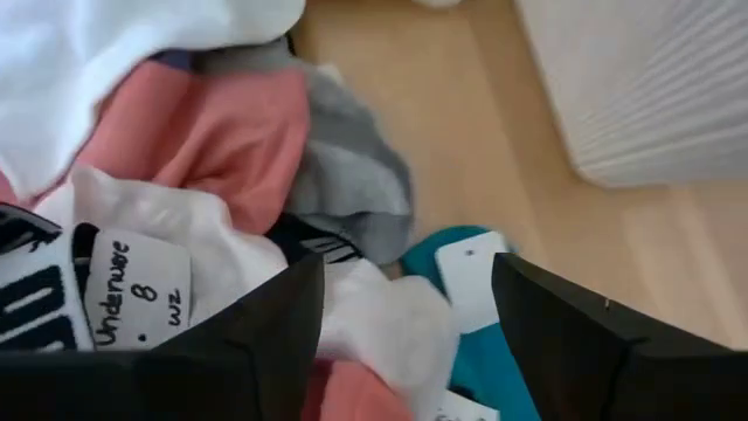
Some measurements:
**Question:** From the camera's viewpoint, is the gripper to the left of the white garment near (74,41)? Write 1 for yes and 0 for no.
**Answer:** 0

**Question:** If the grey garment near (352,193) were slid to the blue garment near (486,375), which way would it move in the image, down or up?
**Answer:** down

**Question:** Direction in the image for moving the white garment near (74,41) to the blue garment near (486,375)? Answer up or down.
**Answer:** down

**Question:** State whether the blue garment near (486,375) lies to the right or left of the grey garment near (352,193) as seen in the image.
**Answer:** right

